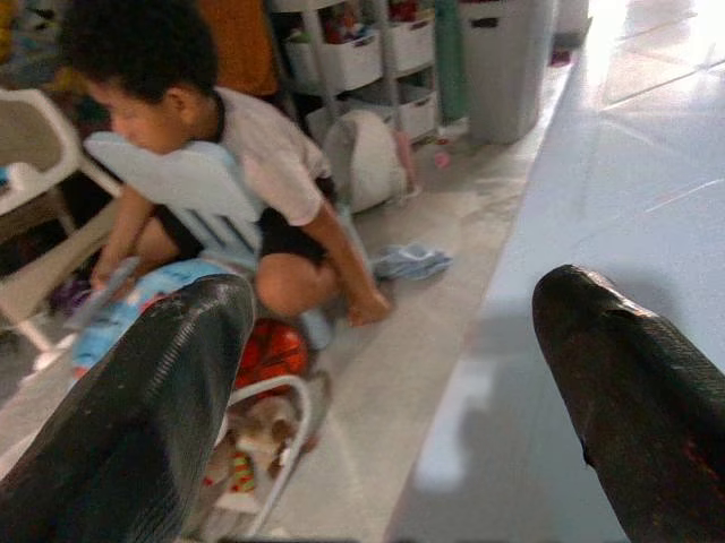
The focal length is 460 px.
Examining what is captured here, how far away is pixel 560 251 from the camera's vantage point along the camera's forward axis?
0.236 metres

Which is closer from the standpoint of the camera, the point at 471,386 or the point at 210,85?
the point at 471,386

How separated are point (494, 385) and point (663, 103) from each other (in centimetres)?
29.5

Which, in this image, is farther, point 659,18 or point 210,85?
point 210,85

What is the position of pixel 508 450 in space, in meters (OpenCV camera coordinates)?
(0.051, 0.064, 0.162)

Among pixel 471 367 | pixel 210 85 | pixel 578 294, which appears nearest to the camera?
pixel 578 294

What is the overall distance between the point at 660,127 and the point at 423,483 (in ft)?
0.987

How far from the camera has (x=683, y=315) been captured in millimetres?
192

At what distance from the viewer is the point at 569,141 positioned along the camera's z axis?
1.062ft

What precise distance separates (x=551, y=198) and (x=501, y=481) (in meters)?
0.178

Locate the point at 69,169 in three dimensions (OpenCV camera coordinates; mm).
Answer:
(-675, -234, 1037)

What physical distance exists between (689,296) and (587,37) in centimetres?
42.3

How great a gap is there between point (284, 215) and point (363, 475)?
512 mm

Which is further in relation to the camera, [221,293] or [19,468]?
[221,293]

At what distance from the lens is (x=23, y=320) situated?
0.951 m

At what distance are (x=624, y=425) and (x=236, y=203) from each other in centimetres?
81.8

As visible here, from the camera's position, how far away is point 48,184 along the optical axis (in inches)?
39.28

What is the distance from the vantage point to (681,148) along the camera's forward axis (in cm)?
29.2

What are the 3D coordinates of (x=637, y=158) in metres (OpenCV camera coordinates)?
(0.174, -0.072, 0.291)

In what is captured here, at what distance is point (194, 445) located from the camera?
0.071 meters

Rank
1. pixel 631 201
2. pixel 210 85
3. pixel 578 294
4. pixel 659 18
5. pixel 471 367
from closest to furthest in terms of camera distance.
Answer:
pixel 578 294 → pixel 471 367 → pixel 631 201 → pixel 659 18 → pixel 210 85

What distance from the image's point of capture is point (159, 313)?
7.3 cm

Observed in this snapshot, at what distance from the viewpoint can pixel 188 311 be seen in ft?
0.243
